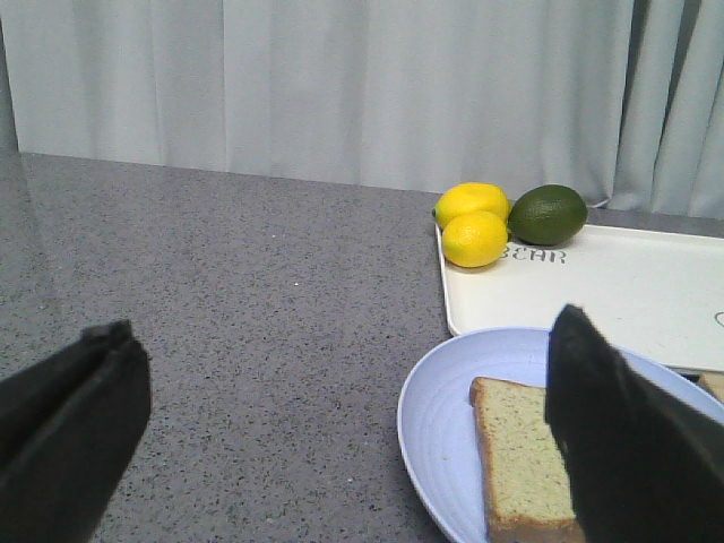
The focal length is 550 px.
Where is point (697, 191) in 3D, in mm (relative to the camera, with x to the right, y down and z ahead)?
(449, -73, 751)

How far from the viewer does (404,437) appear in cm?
32.6

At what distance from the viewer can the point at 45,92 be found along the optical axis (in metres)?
0.73

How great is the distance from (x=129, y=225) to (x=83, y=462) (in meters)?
0.58

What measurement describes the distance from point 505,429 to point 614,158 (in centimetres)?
50.5

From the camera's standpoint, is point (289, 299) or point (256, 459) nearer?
point (256, 459)

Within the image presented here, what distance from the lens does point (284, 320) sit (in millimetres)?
472

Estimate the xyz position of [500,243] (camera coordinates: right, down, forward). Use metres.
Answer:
(0.139, -0.003, 0.562)

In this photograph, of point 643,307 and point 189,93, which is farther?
point 189,93

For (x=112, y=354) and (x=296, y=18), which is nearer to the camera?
(x=112, y=354)

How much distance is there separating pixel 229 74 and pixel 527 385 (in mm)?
523

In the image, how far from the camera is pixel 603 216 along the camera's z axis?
0.75m

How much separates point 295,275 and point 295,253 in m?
0.04

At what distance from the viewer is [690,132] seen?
707mm

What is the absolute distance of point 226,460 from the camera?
1.107 ft

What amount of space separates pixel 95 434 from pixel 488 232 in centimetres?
50.7

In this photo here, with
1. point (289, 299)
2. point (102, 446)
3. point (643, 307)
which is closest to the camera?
point (102, 446)

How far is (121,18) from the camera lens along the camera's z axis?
68.3 centimetres

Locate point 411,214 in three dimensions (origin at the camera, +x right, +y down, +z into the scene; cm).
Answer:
(6.1, -4.0, 69.8)

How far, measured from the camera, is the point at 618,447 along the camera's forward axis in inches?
3.16

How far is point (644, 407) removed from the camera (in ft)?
0.25

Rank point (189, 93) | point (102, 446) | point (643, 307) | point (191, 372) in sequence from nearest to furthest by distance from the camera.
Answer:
point (102, 446) < point (191, 372) < point (643, 307) < point (189, 93)

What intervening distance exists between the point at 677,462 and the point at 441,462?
29.2 cm
